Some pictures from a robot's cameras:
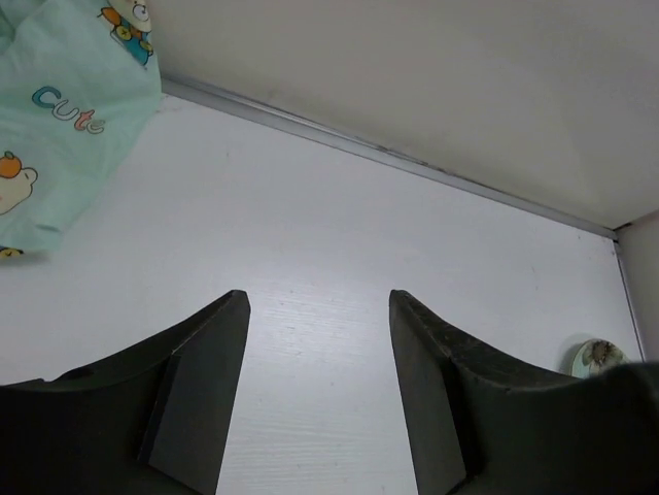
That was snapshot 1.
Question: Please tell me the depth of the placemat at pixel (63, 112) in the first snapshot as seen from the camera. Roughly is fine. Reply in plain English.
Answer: Roughly 0.42 meters from the viewpoint.

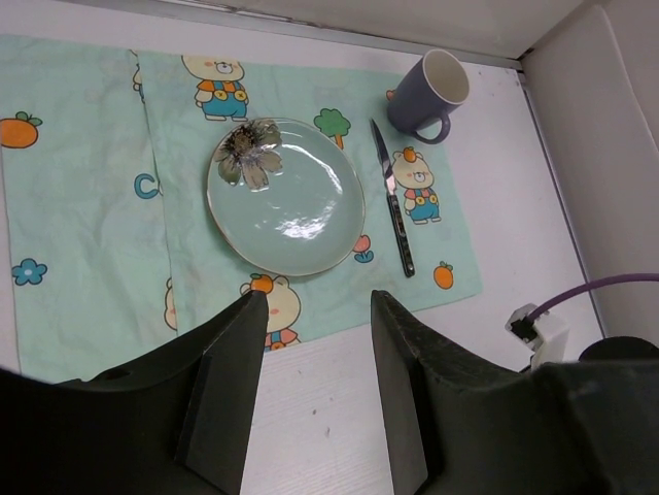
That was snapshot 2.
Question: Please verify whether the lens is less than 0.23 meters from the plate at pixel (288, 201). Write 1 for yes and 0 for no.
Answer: 0

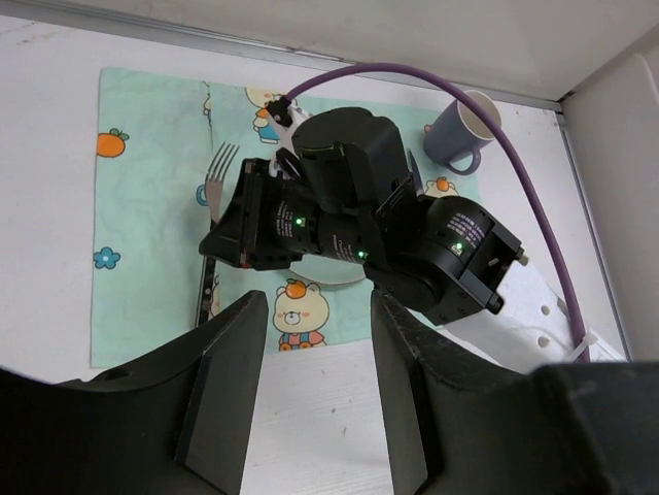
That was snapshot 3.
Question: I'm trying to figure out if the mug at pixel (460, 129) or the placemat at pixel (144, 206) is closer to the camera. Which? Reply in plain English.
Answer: The placemat is the nearer one.

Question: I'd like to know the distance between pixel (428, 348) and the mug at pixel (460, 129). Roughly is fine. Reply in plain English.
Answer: approx 0.54 meters

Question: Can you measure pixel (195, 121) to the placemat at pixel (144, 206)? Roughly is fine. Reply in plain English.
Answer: The distance is about 0.13 meters.

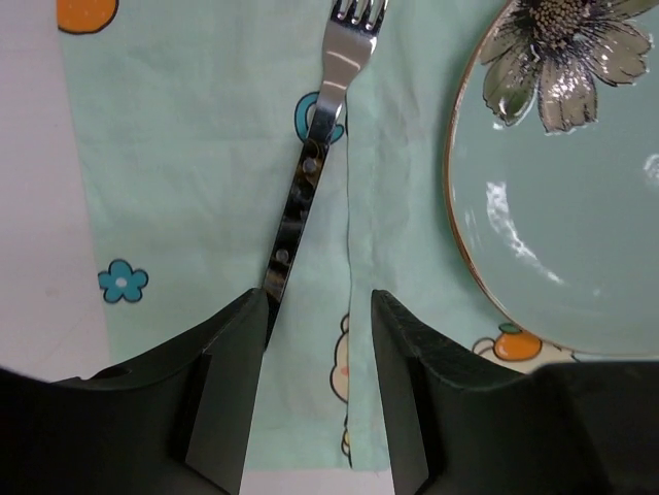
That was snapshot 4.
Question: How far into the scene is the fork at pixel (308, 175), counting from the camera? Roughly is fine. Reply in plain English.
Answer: It's 0.20 meters away.

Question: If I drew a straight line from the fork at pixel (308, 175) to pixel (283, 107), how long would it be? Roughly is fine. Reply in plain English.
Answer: ~0.03 meters

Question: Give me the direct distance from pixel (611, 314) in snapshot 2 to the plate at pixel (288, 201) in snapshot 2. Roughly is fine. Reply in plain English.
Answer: Roughly 0.66 meters.

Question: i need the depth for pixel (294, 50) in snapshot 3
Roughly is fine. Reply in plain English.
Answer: About 0.61 meters.

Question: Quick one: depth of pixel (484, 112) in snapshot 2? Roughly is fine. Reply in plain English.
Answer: Pixel (484, 112) in snapshot 2 sits about 0.71 meters away.

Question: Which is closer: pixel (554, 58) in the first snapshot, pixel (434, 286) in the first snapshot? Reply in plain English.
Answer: Pixel (554, 58) in the first snapshot is in front.

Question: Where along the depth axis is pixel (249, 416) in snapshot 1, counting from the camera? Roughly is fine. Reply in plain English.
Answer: Looks like 0.42 meters.

